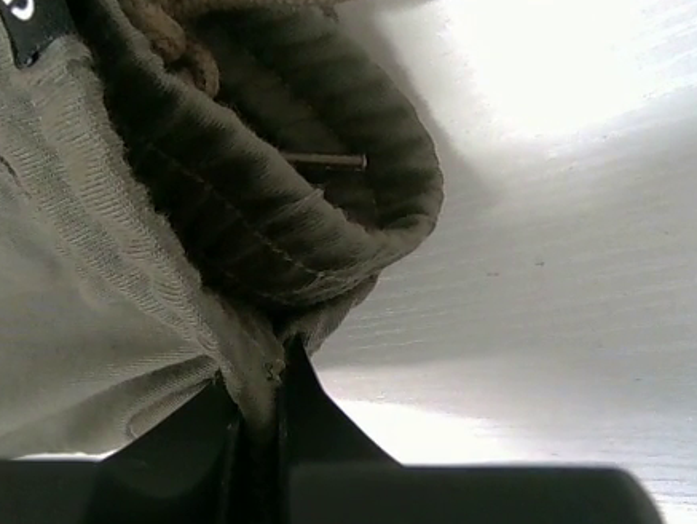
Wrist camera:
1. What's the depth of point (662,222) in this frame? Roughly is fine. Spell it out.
thirteen centimetres
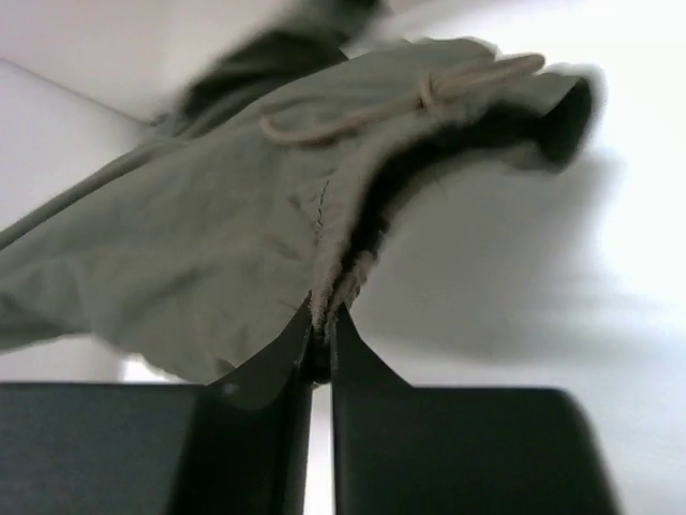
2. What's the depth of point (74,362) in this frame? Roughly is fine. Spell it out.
seventy-nine centimetres
